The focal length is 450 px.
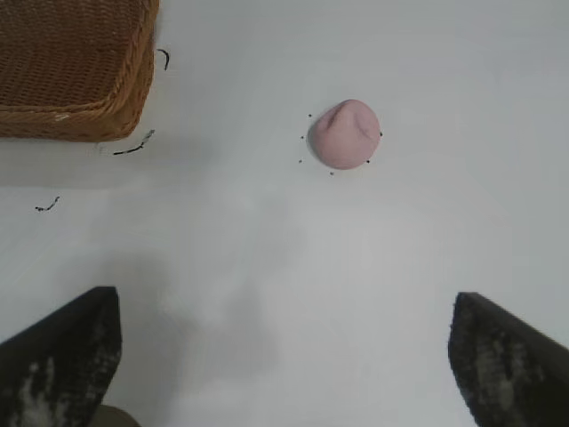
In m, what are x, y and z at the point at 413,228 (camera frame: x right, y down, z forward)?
(0.113, 0.022, 0.409)

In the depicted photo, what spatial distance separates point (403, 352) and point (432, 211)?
0.429 feet

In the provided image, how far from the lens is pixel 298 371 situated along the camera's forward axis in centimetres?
35.9

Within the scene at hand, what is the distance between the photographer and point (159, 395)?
14.14 inches

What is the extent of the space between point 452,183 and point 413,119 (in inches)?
3.26

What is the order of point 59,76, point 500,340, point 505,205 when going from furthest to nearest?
point 59,76
point 505,205
point 500,340

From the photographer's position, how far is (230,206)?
43.6 cm

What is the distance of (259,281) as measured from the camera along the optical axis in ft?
1.303

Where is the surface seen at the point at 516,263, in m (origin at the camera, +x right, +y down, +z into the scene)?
(0.193, 0.051, 0.386)

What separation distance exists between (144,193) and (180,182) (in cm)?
3.6

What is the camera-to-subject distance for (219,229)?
42.6 cm

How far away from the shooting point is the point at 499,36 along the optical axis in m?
0.519

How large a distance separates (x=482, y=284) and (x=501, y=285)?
0.015 m

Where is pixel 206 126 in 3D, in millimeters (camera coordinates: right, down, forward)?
(-86, -82, 488)

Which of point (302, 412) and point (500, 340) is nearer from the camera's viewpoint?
point (500, 340)

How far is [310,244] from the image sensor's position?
410 millimetres

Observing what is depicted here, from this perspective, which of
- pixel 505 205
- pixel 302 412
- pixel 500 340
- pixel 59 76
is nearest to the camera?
pixel 500 340

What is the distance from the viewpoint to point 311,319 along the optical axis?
1.237 feet

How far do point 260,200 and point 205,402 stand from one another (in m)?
0.181

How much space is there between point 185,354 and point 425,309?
19.9 cm

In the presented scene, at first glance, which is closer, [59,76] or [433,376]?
[433,376]

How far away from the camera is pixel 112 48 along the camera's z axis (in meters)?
0.536

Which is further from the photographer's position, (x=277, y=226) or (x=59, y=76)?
(x=59, y=76)
